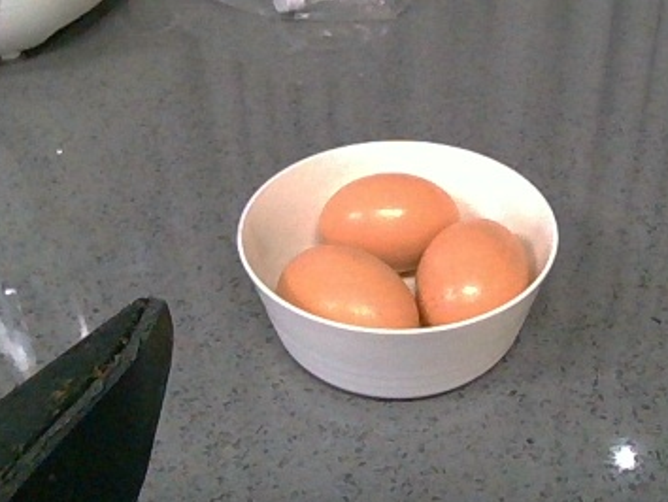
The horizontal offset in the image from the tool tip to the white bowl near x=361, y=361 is 2 centimetres to the left.
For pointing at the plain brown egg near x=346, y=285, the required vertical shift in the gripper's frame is down.
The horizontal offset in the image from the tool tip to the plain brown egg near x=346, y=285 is 3 centimetres to the left.
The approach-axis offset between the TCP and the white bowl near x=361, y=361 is 11 centimetres.
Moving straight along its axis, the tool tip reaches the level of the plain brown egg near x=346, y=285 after 13 centimetres.
